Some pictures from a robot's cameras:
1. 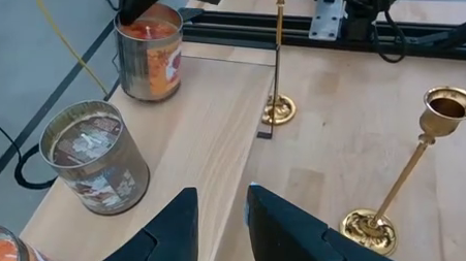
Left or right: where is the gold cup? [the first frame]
right
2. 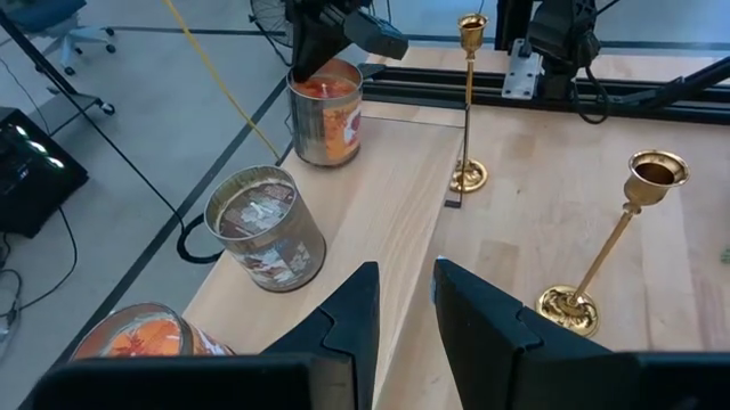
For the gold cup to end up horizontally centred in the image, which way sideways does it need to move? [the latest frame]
left
